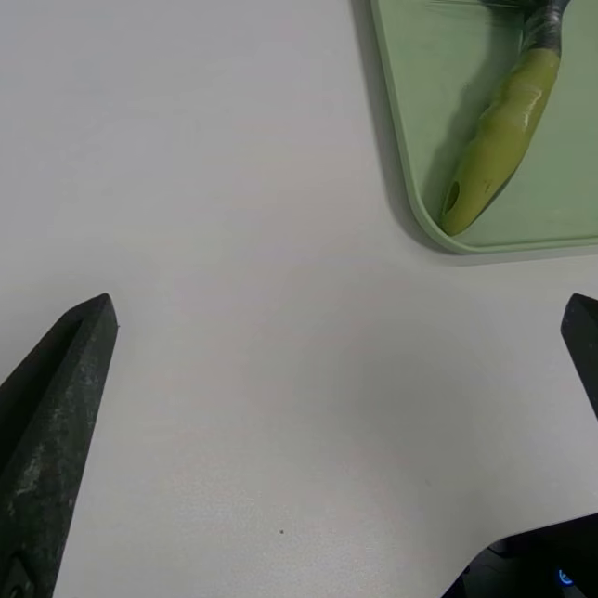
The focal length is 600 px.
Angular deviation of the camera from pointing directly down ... 21°
